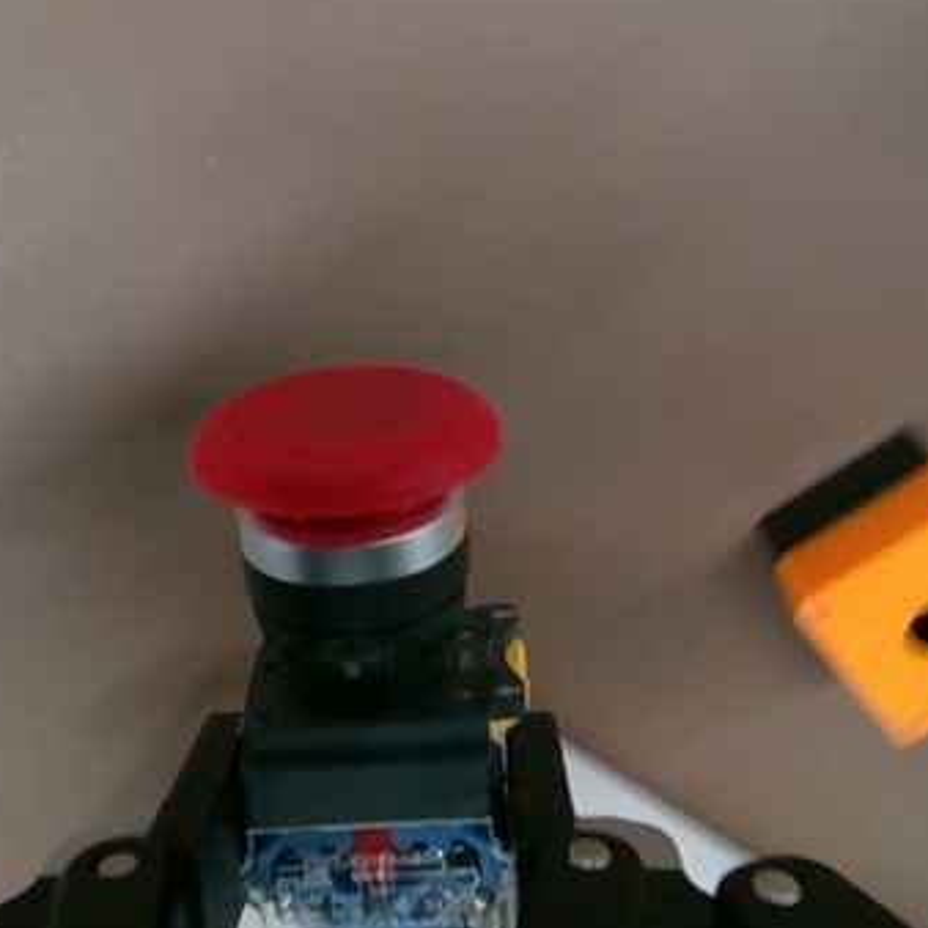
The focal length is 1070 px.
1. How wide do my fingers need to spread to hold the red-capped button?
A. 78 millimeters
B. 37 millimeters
B
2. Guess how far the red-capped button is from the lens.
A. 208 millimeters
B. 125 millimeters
B
